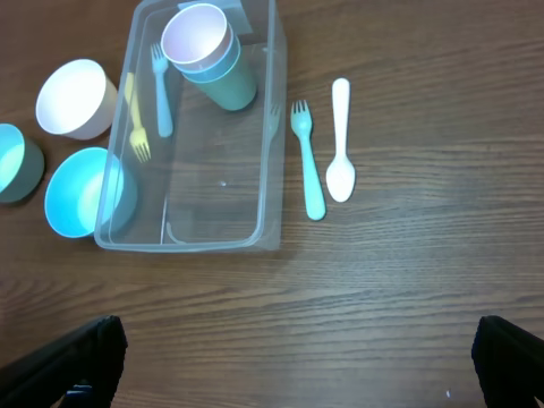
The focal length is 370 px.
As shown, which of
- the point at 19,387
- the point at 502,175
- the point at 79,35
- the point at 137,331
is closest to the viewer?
the point at 19,387

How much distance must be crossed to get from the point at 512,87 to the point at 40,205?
0.646m

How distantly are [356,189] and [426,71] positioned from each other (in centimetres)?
16.8

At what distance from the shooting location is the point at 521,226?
1.149ft

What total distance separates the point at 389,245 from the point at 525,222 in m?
0.135

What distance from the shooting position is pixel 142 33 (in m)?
0.467

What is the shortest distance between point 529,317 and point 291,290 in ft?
0.763

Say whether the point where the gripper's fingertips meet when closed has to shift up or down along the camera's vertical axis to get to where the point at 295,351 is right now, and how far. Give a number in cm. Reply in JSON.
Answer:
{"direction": "down", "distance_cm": 12.2}

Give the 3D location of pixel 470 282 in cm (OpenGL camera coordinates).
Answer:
(19.7, -7.8, -35.1)

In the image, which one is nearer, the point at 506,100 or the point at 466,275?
the point at 466,275

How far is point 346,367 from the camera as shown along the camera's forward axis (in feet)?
1.202

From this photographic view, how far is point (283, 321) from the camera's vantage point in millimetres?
400

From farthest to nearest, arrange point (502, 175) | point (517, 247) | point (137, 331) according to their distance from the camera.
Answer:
point (137, 331), point (502, 175), point (517, 247)

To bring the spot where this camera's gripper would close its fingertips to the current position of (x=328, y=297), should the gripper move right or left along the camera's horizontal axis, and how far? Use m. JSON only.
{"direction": "right", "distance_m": 0.055}

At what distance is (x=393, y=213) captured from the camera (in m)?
0.394

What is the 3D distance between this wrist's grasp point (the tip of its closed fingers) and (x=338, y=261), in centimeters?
31.3

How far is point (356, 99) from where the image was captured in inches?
17.59

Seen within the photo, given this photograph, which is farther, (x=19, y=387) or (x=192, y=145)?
(x=192, y=145)

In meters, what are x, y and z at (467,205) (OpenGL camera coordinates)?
(0.205, -0.002, -0.372)

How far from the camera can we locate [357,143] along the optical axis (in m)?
0.430

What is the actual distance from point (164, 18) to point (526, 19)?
44.0 cm

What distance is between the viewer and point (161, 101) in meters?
0.499

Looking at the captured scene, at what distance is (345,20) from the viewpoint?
0.484 meters

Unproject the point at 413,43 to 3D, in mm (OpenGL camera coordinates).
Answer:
(175, 199, -444)

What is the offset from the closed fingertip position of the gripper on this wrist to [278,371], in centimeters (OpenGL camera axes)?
(0.2, -14.2, -29.2)

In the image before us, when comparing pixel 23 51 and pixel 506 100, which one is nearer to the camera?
pixel 506 100

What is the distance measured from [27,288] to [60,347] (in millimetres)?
542
